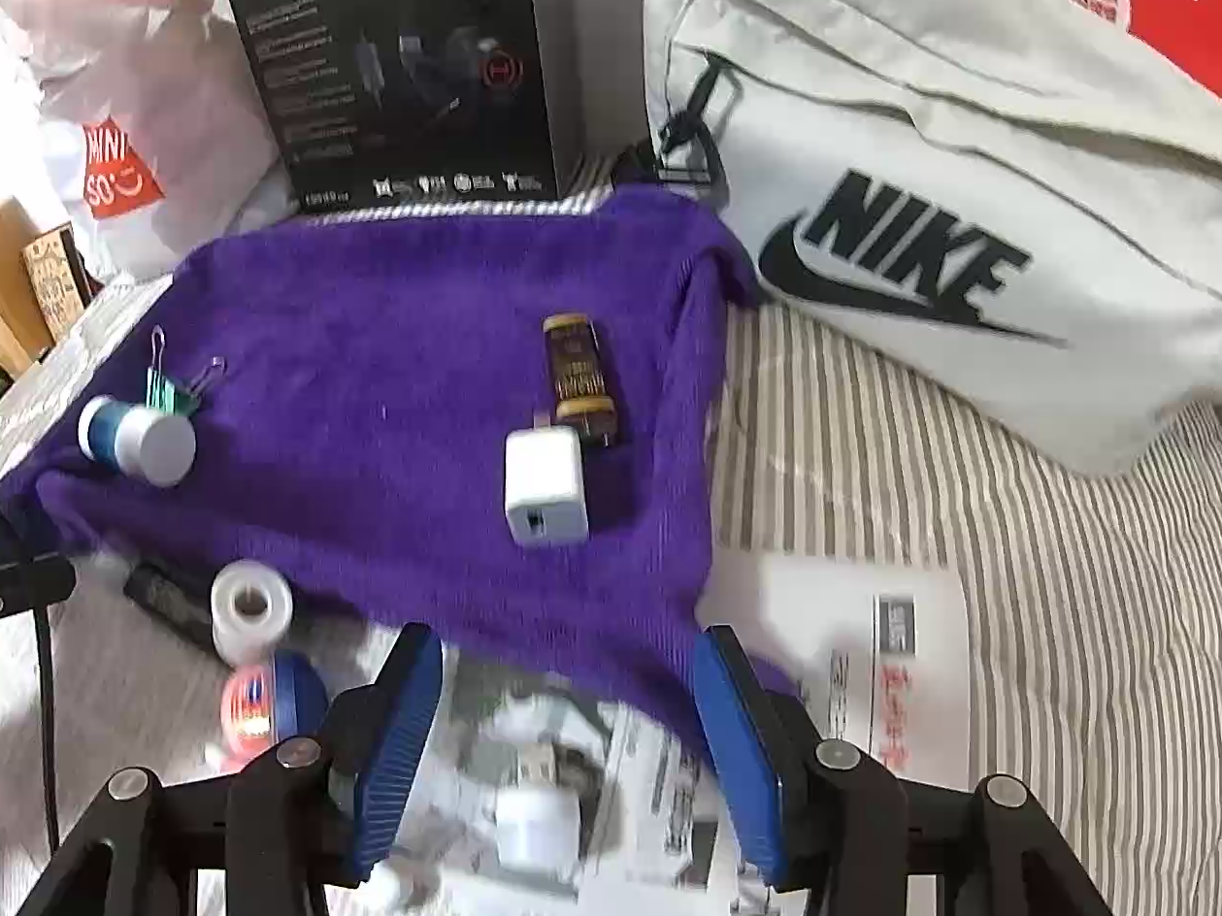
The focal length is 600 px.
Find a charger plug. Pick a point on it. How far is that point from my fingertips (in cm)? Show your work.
Where the fingertips would meet: pixel (573, 650), depth ≈ 12.9 cm
Charger plug: pixel (546, 487), depth ≈ 19.1 cm
Ahead = object depth − fingertip depth = 19.1 − 12.9 = 6.2 cm
Right of the fingertips ≈ -0.8 cm
Down from the fingertips ≈ -3.6 cm
Straight-line distance = √(ahead² + right² + down²) = √(6.2² + (-0.8)² + (-3.6)²) = 7.2 cm
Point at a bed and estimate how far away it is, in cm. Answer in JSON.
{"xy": [993, 526], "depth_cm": 19.7}
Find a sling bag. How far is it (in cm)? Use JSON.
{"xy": [993, 215], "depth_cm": 16.3}
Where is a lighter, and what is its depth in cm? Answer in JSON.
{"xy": [580, 380], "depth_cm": 24.1}
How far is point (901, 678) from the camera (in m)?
0.162
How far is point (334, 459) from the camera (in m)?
0.244
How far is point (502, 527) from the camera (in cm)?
21.5
